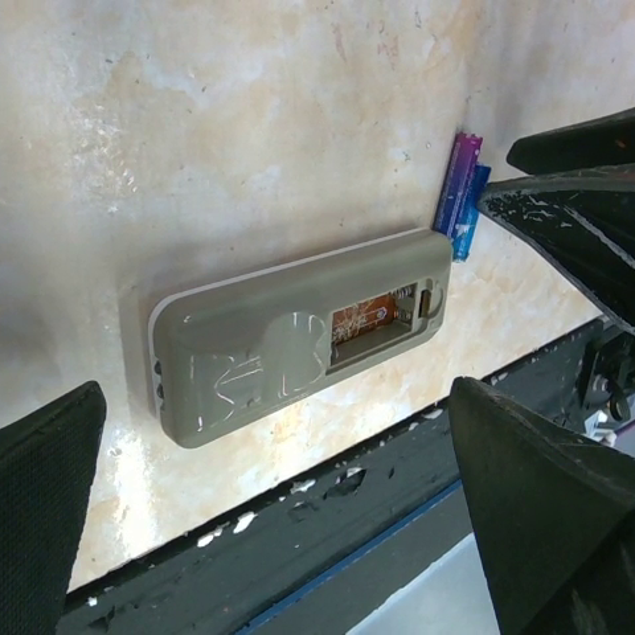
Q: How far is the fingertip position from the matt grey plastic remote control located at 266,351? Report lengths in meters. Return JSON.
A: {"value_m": 0.030}
